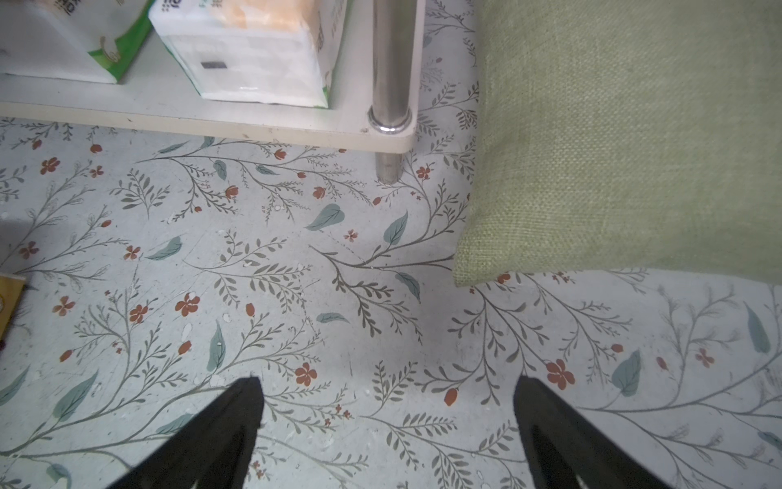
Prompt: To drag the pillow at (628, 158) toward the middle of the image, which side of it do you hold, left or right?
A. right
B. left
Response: B

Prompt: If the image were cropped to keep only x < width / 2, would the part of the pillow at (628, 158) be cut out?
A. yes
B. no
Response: A

